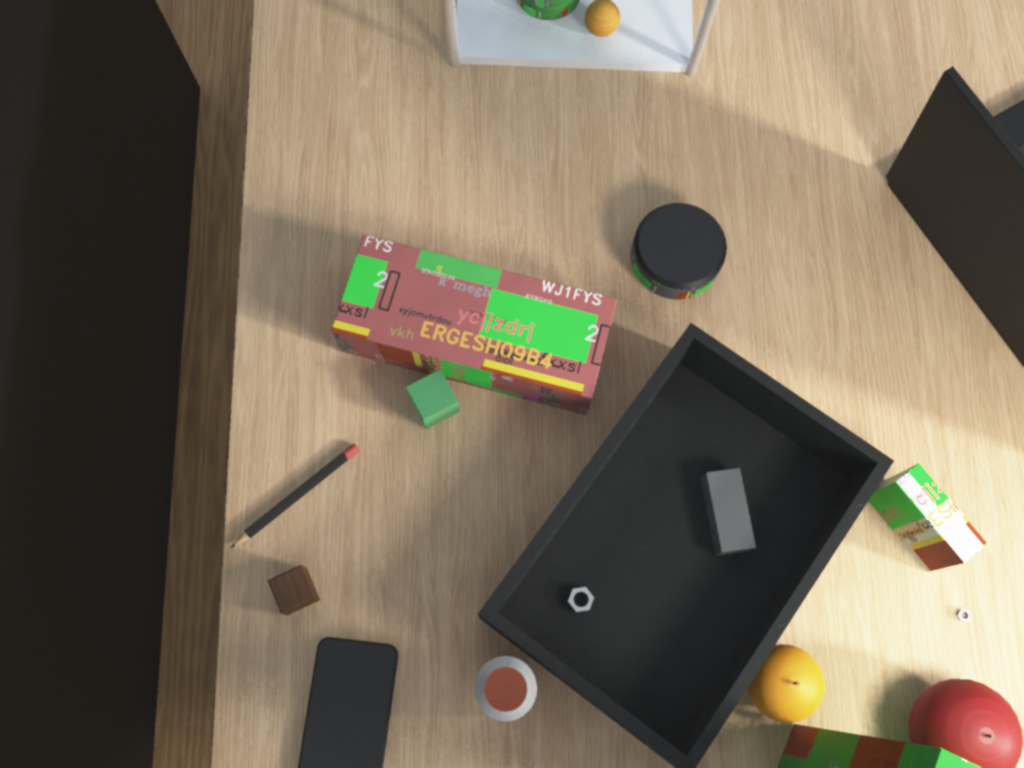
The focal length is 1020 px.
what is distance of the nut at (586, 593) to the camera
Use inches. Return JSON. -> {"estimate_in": 34.1}
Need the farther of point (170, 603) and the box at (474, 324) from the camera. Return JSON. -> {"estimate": "point (170, 603)"}
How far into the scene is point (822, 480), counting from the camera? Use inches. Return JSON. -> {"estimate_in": 35.6}
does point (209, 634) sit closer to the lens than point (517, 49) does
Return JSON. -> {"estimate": false}
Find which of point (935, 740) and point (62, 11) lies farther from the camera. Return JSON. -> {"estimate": "point (62, 11)"}
